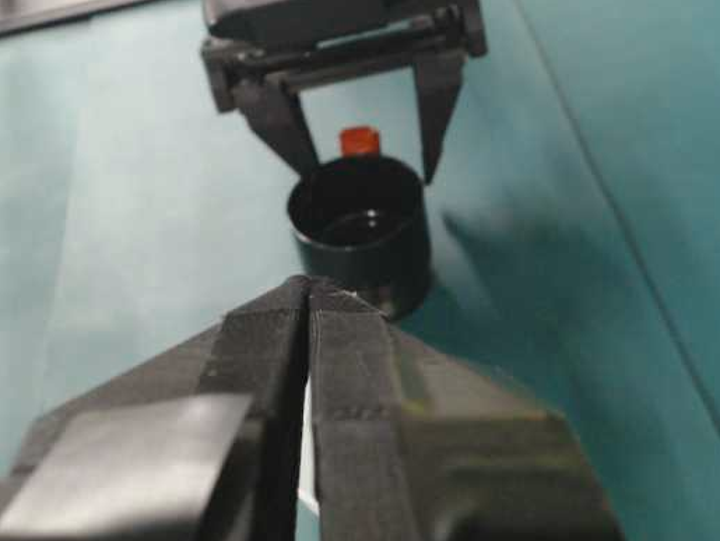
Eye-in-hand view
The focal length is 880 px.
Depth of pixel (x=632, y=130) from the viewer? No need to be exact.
approximately 548 millimeters

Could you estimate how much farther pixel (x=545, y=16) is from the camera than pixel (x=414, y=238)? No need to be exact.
approximately 238 millimeters

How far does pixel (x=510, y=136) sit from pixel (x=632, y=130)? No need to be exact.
approximately 75 millimeters

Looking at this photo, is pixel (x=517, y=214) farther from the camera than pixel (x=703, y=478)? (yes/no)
yes

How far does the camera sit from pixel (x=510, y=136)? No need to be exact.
approximately 566 millimeters

